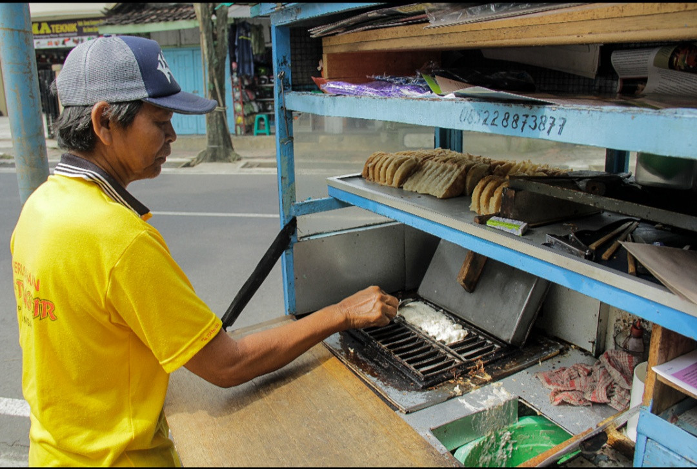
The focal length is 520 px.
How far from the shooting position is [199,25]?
11.8 metres

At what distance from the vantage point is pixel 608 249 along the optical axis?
1.52 m

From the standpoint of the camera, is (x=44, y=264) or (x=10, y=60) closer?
(x=44, y=264)

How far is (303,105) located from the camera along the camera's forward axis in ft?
7.70

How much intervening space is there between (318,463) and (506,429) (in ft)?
3.52

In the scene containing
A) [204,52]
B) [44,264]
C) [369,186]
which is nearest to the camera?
[44,264]

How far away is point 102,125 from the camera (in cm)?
145

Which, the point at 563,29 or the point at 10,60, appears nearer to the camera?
the point at 563,29

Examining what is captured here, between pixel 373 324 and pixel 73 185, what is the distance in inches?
42.4

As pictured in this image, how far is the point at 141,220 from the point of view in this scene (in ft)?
4.68

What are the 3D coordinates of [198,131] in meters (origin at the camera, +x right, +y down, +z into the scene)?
(-4.45, -3.06, 15.52)

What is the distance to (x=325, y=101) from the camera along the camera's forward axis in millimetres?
2170

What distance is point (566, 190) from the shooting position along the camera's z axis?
170 cm

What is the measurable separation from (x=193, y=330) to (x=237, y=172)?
33.6 ft

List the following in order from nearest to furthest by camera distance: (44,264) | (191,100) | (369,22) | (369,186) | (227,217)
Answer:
(44,264) < (191,100) < (369,22) < (369,186) < (227,217)

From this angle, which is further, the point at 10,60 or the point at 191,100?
the point at 10,60

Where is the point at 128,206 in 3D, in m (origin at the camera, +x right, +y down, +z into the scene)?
(-0.64, -0.08, 1.53)

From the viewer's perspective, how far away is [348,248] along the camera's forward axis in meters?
2.85

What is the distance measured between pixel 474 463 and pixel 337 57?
1834 millimetres

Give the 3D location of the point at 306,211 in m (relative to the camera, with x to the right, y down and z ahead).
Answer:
(-0.21, -0.12, 2.67)

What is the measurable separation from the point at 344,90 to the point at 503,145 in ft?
36.0

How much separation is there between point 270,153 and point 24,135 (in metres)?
11.6

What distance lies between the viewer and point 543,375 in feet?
7.37
